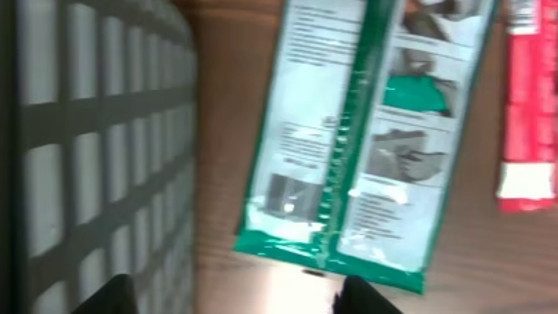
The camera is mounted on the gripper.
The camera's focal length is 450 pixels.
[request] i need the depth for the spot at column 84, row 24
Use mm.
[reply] ~117 millimeters
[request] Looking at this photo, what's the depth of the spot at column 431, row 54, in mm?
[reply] ~300 millimeters
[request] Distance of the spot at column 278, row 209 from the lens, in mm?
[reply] ~327 millimeters
